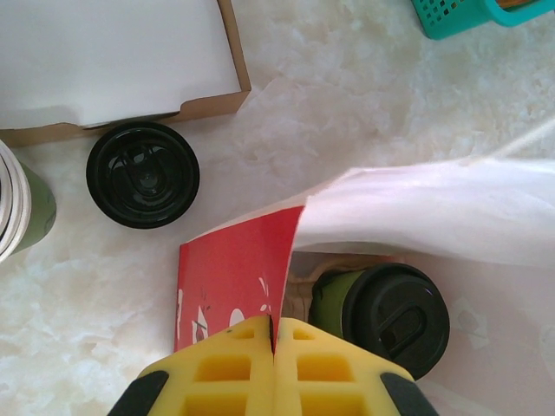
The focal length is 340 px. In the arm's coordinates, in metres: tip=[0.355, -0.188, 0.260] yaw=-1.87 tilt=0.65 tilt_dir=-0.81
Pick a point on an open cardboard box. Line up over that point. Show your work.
Open cardboard box: at (112, 61)
Spot straight below the gripper: (184, 271)
Gap right in the picture: about -0.069 m
Gap up in the picture: about 0.179 m
Picture right, in the arm's axes = (cos(yaw), sin(yaw)) = (cos(-1.87), sin(-1.87)) = (-0.295, -0.956)
Picture up, in the arm's axes = (-sin(yaw), cos(yaw)) = (0.956, -0.295)
Move = gap right * picture right + gap up * picture up = -0.069 * (-0.295, -0.956) + 0.179 * (0.956, -0.295) = (0.191, 0.013) m
Goal = tip + move = (0.355, -0.188) + (0.191, 0.013) = (0.546, -0.175) m
Distance to move = sqrt(0.191^2 + 0.013^2) = 0.191 m
Already lined up (within 0.02 m)? 0.191 >= 0.02, so no
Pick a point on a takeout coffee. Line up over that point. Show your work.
Takeout coffee: at (395, 316)
Spot straight below the gripper: (184, 271)
Gap right in the picture: about 0.135 m
Gap up in the picture: about -0.026 m
Picture right, in the arm's axes = (cos(yaw), sin(yaw)) = (cos(-1.87), sin(-1.87)) = (-0.295, -0.956)
Picture up, in the arm's axes = (-sin(yaw), cos(yaw)) = (0.956, -0.295)
Move = gap right * picture right + gap up * picture up = 0.135 * (-0.295, -0.956) + (-0.026) * (0.956, -0.295) = (-0.065, -0.121) m
Goal = tip + move = (0.355, -0.188) + (-0.065, -0.121) = (0.290, -0.309) m
Distance to move = sqrt((-0.065)^2 + (-0.121)^2) = 0.137 m
Already lined up (within 0.02 m)? 0.137 >= 0.02, so no
